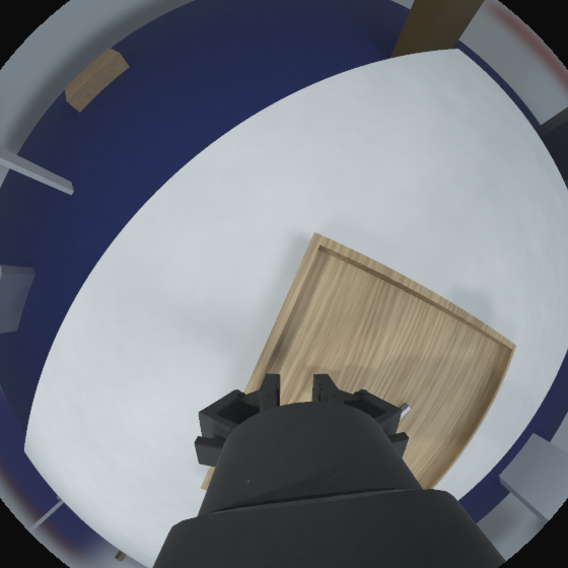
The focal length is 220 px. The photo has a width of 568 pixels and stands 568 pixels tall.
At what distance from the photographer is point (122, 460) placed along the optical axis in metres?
0.179

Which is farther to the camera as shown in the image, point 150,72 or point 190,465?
point 150,72

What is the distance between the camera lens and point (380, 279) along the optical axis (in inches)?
6.88

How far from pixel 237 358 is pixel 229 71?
1807mm

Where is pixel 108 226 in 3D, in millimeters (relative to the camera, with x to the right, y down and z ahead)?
(-1061, -346, 1007)

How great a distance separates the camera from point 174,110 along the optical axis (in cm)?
101.5

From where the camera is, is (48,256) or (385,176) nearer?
(385,176)

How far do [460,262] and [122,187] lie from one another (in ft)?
5.082

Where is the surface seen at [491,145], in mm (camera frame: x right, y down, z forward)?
(310, -207, 177)

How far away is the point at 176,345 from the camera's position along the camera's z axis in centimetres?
18.0

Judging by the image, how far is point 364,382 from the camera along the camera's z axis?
0.173 metres

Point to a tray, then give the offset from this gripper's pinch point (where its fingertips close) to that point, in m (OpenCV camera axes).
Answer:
[385, 352], offset (0.081, -0.010, 0.037)

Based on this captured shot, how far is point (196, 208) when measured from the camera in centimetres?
18.2

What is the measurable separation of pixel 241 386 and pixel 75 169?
209.1cm

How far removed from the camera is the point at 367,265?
0.157 m

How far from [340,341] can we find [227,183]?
0.170 metres

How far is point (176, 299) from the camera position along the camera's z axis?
181 millimetres
